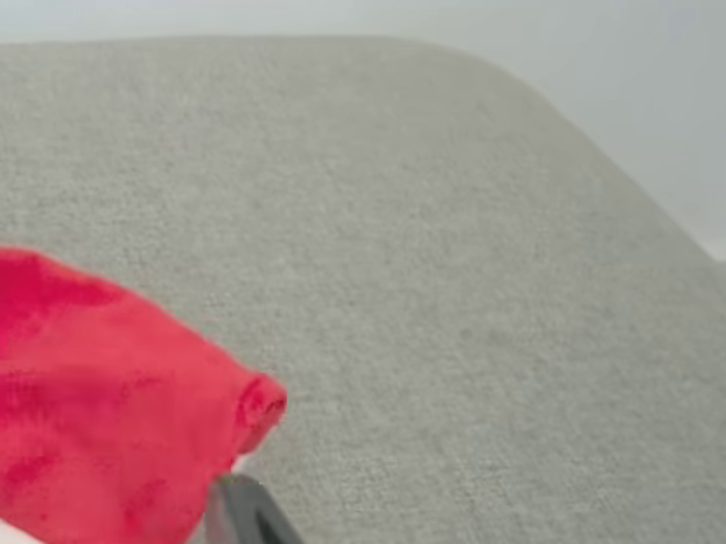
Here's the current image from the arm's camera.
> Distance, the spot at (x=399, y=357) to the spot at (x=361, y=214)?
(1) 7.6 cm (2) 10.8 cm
(1)
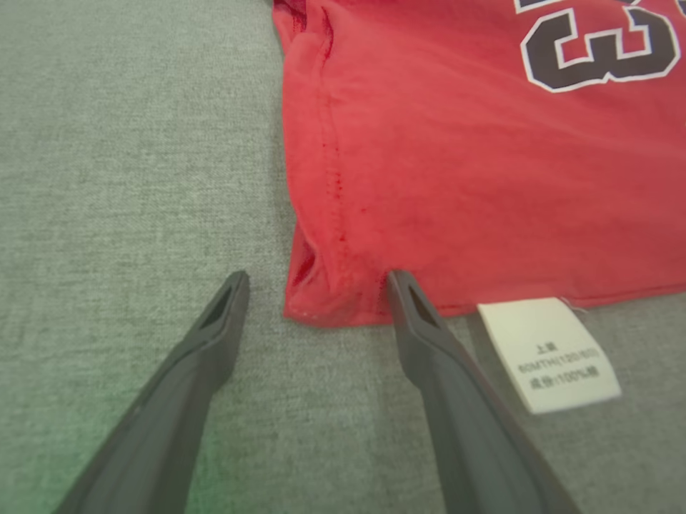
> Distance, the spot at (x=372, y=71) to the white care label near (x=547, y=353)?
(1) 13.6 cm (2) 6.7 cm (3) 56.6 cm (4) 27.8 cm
(1)
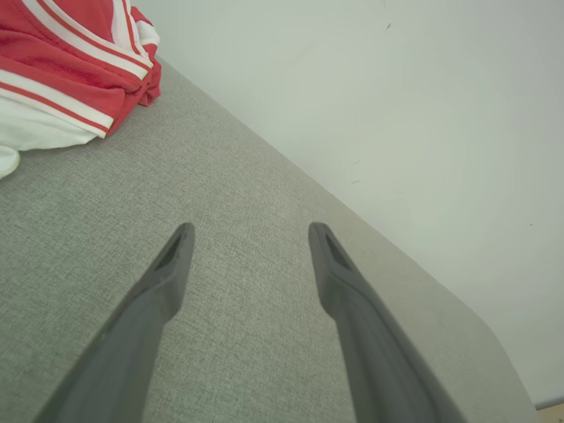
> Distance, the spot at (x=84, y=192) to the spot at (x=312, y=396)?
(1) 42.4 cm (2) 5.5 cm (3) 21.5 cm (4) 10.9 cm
(3)
